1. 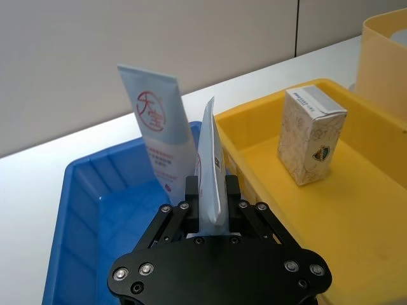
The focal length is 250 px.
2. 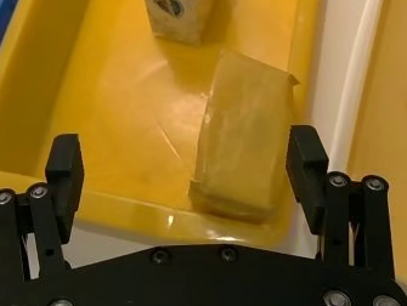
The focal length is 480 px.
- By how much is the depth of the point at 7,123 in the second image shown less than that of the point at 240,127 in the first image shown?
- 5.4 centimeters
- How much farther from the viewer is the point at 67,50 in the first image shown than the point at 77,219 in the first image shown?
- 13.2 centimeters
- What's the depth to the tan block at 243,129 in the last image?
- 20.7 centimeters
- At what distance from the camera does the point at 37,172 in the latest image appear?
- 31.9 centimeters
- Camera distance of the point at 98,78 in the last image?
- 33.9 centimeters
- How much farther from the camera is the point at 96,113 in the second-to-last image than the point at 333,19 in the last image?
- 13.9 centimeters
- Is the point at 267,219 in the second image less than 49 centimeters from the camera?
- yes
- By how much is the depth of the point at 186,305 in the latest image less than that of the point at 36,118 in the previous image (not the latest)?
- 33.4 centimeters
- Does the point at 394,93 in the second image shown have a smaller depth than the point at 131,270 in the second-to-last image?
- no
